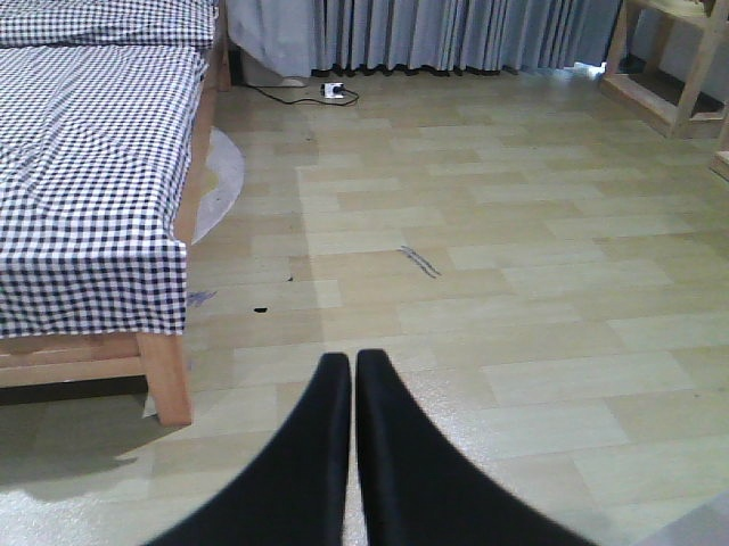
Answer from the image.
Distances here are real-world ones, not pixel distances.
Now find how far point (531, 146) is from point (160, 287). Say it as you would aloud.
One hundred ninety-four centimetres.
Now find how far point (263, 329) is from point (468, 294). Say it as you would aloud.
Fifty-nine centimetres.
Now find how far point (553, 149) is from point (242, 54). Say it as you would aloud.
One hundred fifty-nine centimetres.
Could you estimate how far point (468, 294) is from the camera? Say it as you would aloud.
One hundred sixty-two centimetres.
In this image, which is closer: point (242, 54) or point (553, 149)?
Point (553, 149).
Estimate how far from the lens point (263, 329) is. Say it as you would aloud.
One hundred forty-six centimetres.
